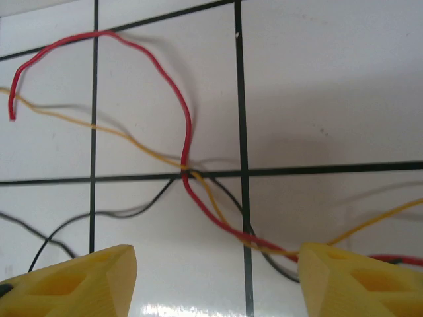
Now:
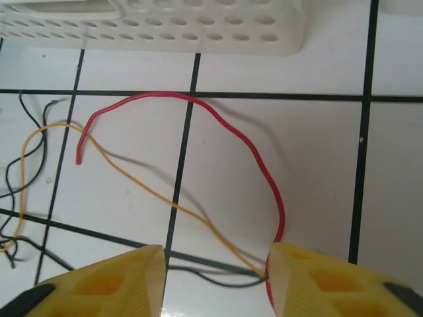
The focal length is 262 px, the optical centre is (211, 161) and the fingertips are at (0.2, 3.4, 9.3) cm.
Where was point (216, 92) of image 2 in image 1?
[117, 27]
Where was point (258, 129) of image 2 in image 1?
[156, 45]
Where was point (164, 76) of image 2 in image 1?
[71, 24]
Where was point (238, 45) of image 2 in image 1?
out of view
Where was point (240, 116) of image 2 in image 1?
[141, 38]
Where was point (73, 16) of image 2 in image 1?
out of view
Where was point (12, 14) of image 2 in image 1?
out of view
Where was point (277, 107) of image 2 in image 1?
[170, 23]
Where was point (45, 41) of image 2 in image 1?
out of view
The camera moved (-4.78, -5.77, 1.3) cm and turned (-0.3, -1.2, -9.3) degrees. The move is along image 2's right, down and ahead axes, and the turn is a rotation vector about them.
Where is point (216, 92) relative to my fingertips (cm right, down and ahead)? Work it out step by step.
Match in image 1: (117, 27)
Lens distortion: small
Corrected for the turn = (117, 27) rotated by (0.3, 1.2, 9.3) degrees = (146, 13)
Parallax in y = 13 − 92 = -79 px
Pixels from centre = 13 − 161 = -148 px
Depth = (focal length × move down − pixels from centre × move ahead) ÷ parallax = (262 × (-5.77) − (-148) × 1.3) ÷ (-79) = (-1511.74 − (-192.4)) ÷ (-79) = -1319.34 ÷ (-79) = 16.7 cm
Right of the camera = (x − centre x) × depth ÷ focal length = (216 − 211) × 16.7 ÷ 262 = 0.3 cm
Down from the camera = (y − centre y) × depth ÷ focal length = (92 − 161) × 16.7 ÷ 262 = -4.4 cm
Offset = (right, down, depth) − fingertips = (0.3, -4.4, 16.7) − (0.2, 3.4, 9.3) = (0.1, -7.8, 7.4) cm
Between the fingers? no
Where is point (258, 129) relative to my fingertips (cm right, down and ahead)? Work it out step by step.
Match in image 1: (156, 45)
Lens distortion: small
Corrected for the turn = (156, 45) rotated by (0.3, 1.2, 9.3) degrees = (181, 37)
Parallax in y = 37 − 129 = -92 px
Pixels from centre = 37 − 161 = -124 px
Depth = (focal length × move down − pixels from centre × move ahead) ÷ parallax = (262 × (-5.77) − (-124) × 1.3) ÷ (-92) = (-1511.74 − (-161.2)) ÷ (-92) = -1350.54 ÷ (-92) = 14.7 cm
Right of the camera = (x − centre x) × depth ÷ focal length = (258 − 211) × 14.7 ÷ 262 = 2.6 cm
Down from the camera = (y − centre y) × depth ÷ focal length = (129 − 161) × 14.7 ÷ 262 = -1.8 cm
Offset = (right, down, depth) − fingertips = (2.6, -1.8, 14.7) − (0.2, 3.4, 9.3) = (2.4, -5.2, 5.4) cm
Between the fingers? no
